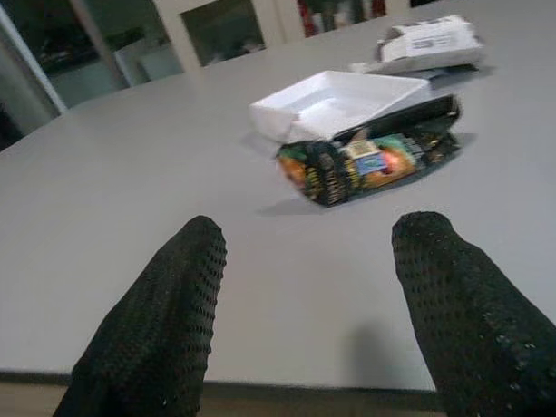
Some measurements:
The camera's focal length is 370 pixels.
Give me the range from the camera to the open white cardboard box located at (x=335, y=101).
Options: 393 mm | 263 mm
393 mm
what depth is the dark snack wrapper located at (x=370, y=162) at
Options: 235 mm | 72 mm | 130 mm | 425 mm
235 mm
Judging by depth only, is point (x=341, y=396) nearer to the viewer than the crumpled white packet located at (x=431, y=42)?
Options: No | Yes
Yes
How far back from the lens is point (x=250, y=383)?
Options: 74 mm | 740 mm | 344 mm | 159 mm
159 mm
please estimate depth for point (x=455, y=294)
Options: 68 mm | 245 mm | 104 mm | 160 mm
68 mm
